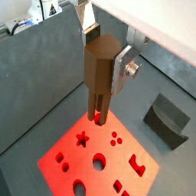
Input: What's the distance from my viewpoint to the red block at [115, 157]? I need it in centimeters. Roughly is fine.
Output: 32 centimeters
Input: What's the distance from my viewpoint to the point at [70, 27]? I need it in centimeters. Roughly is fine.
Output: 45 centimeters
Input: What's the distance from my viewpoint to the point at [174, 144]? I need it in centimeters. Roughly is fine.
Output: 38 centimeters
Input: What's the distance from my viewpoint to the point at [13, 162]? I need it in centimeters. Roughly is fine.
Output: 34 centimeters
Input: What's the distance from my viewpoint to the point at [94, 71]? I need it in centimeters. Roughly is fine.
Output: 13 centimeters
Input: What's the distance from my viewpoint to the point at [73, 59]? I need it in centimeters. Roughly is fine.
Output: 46 centimeters
